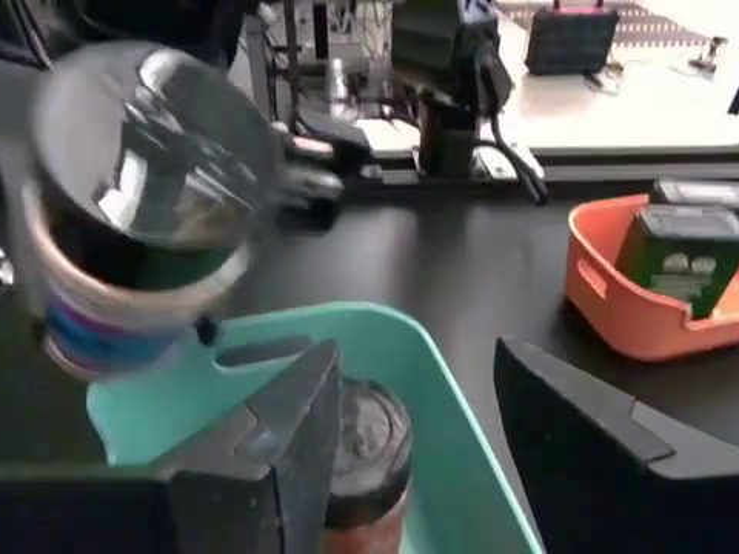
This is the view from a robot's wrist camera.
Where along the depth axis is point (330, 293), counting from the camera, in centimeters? I'd say 36.8 cm.
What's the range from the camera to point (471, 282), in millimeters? It's about 377 mm away.
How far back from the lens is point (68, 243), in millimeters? 92 mm from the camera.
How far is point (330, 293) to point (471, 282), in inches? Around 4.2 in.
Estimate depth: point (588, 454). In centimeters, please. Roughly 6.9 cm.
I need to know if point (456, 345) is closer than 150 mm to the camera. no
